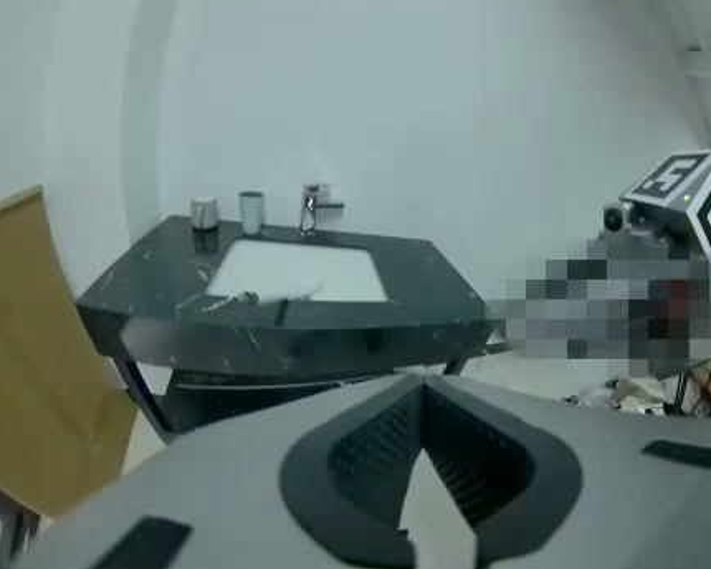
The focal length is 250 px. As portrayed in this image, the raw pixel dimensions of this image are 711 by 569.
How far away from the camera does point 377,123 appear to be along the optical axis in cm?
86.1

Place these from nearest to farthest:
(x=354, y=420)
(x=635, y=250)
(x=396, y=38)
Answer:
1. (x=354, y=420)
2. (x=635, y=250)
3. (x=396, y=38)

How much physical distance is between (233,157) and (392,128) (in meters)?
0.63

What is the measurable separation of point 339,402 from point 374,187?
1.02m

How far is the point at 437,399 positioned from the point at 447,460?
0.092 ft

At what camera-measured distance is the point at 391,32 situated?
2.166 ft

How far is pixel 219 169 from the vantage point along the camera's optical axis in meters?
0.91

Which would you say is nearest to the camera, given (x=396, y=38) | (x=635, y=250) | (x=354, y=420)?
(x=354, y=420)

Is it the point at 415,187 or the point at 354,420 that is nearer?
the point at 354,420

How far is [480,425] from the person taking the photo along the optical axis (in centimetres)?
6.7

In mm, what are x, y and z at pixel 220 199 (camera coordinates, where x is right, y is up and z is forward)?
(-560, 326, 971)

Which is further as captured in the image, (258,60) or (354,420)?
(258,60)

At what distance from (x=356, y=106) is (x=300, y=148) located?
0.27 meters

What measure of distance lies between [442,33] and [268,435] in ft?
4.02

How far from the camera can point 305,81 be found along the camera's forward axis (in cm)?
76.1

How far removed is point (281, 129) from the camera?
85.6cm

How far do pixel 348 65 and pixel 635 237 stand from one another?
102.7 centimetres

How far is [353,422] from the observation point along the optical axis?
0.07 meters

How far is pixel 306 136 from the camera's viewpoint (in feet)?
2.88

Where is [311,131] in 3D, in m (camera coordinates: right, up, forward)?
(-0.192, 0.573, 0.868)

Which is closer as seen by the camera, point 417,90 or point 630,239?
point 630,239

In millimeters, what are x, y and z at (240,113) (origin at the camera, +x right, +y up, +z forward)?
(-461, 608, 804)

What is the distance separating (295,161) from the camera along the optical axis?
926 millimetres
